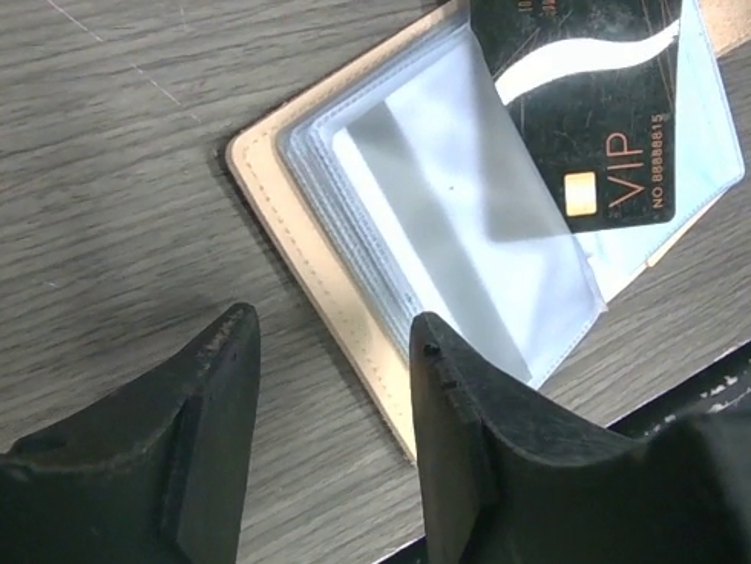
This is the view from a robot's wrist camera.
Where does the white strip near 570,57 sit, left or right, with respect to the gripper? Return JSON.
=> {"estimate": "right"}
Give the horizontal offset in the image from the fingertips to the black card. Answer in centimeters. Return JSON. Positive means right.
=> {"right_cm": 6.8}
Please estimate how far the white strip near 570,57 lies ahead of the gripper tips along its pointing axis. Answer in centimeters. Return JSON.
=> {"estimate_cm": 6.4}
